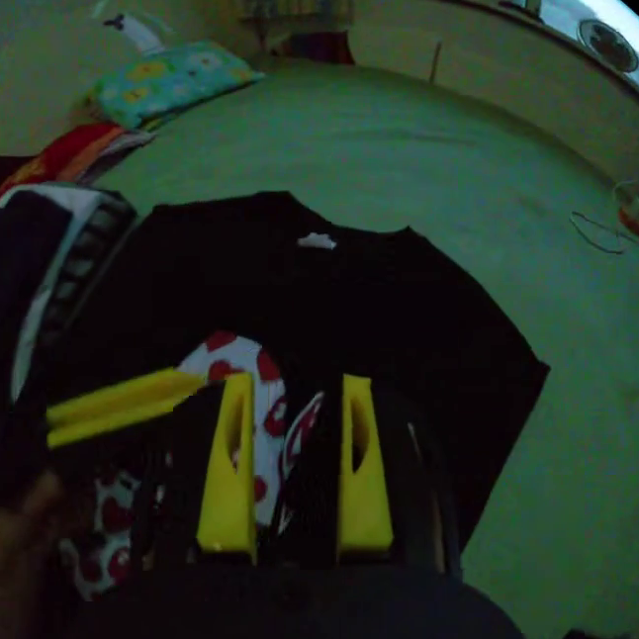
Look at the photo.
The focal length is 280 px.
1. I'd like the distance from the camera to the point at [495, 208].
47.3 centimeters
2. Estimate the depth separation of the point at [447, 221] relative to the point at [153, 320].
9.7 centimeters
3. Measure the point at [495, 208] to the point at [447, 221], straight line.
14.7 centimeters
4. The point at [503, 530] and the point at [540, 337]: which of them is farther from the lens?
the point at [540, 337]
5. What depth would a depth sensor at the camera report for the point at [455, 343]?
30.2 centimeters
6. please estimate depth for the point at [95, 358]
31.2 centimeters
